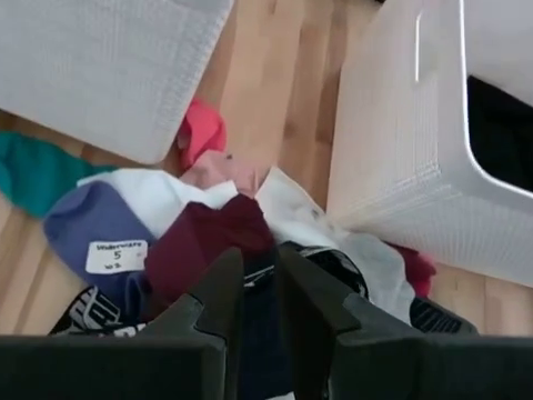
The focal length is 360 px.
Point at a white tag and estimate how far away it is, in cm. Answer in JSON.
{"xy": [117, 257], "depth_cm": 31.9}
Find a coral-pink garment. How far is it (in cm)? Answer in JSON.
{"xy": [218, 168], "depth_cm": 38.9}
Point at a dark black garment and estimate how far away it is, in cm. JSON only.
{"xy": [506, 122], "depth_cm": 49.9}
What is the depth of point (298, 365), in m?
0.082
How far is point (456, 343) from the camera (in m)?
0.034
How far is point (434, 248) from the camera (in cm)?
38.9
